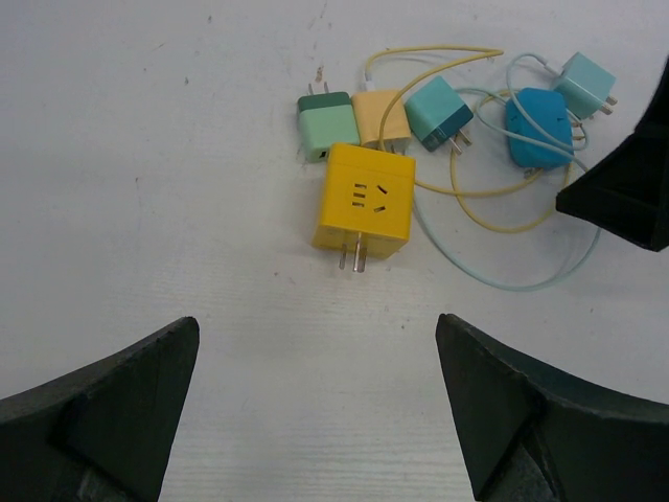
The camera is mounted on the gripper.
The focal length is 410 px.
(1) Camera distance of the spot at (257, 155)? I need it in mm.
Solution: 316 millimetres.
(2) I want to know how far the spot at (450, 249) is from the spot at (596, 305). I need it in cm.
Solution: 13.3 centimetres.
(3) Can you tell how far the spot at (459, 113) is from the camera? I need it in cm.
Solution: 32.3 centimetres.
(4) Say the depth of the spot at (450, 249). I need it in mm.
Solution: 324 millimetres.
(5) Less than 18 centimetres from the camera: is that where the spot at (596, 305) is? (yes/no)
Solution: No.
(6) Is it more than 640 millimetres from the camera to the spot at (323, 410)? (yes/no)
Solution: No.
